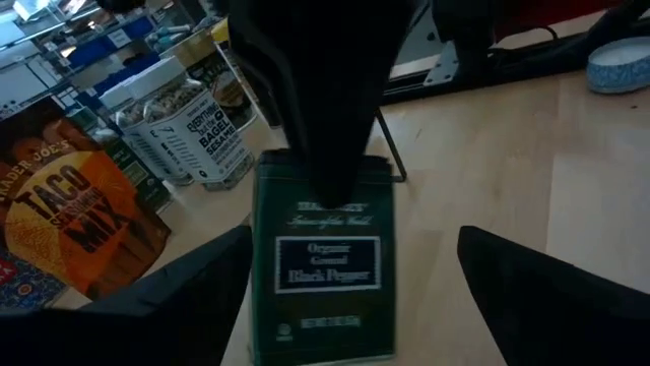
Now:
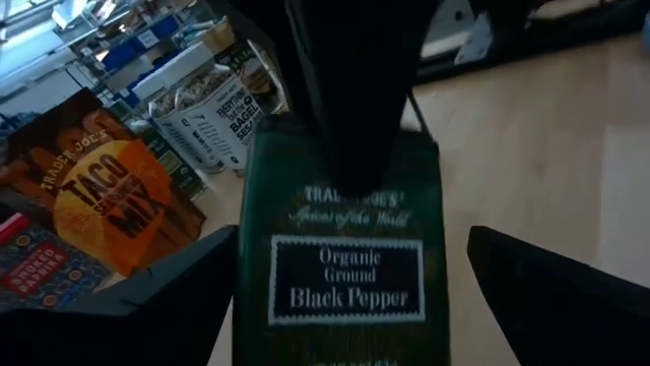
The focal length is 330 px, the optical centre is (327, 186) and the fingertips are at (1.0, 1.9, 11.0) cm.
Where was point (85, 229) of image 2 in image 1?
[39, 242]
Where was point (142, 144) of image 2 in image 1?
[107, 156]
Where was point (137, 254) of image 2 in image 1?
[96, 269]
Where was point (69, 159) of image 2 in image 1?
[26, 169]
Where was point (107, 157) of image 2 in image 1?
[68, 168]
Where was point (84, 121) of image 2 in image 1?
[45, 131]
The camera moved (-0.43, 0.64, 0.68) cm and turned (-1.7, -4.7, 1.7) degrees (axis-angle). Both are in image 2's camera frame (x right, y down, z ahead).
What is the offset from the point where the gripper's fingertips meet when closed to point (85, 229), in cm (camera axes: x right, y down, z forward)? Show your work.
In image 1: (39, 242)
Lens distortion: small
With the camera's turn undone = (39, 242) rotated by (1.7, 4.7, -1.7) degrees = (86, 236)
Disparity in y = 236 - 229 = 7 px, too small to triangulate
Depth ~ 20.5 cm
Right of the camera ~ -15.2 cm
Down from the camera ~ 2.7 cm
From the fingertips = (right, down, depth) - fingertips = (-15.2, 2.7, 20.5) - (1.0, 1.9, 11.0) = (-16.2, 0.8, 9.5) cm
Between the fingers? no
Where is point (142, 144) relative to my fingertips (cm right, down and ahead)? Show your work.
In image 1: (107, 156)
Lens distortion: small
With the camera's turn undone = (107, 156) rotated by (1.7, 4.7, -1.7) degrees = (143, 154)
Disparity in y = 154 - 144 = 10 px
Pixels from centre = 154 - 186 = -32 px
Depth = (focal length * move down - pixels from centre * move ahead) / disparity = (330 * 0.64 - (-32) * 0.68) / 10 = (211.2 - (-21.76)) / 10 = 232.96 / 10 = 23.3 cm
Right of the camera ~ -13.2 cm
Down from the camera ~ -2.9 cm
From the fingertips = (right, down, depth) - fingertips = (-13.2, -2.9, 23.3) - (1.0, 1.9, 11.0) = (-14.2, -4.8, 12.3) cm
Between the fingers? no
